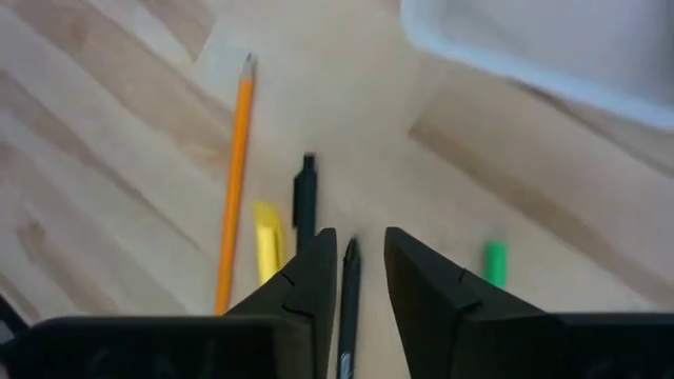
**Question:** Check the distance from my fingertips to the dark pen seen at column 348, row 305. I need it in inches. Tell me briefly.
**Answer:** About 3.4 inches from the dark pen seen at column 348, row 305.

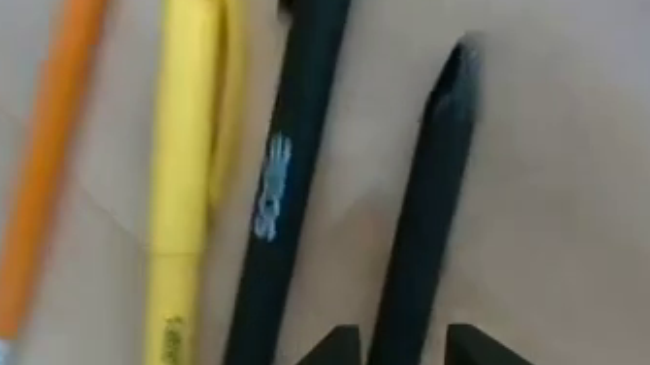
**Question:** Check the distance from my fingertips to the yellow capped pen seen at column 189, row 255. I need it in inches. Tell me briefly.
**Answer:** About 1.9 inches from the yellow capped pen seen at column 189, row 255.

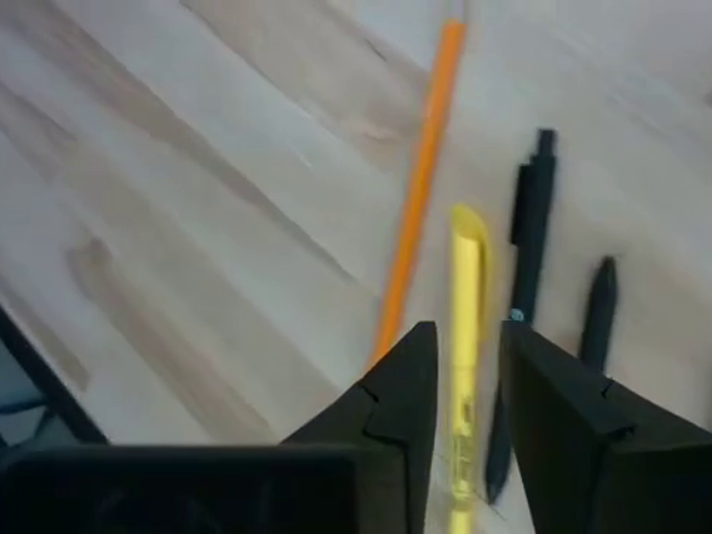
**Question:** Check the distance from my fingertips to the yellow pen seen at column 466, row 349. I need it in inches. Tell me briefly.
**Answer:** About 3.1 inches from the yellow pen seen at column 466, row 349.

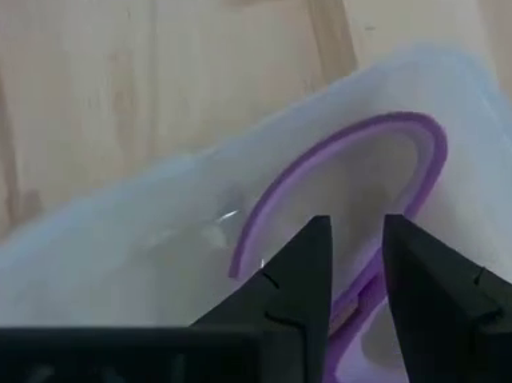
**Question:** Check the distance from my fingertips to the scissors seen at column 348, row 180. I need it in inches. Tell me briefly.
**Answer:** About 1.2 inches from the scissors seen at column 348, row 180.

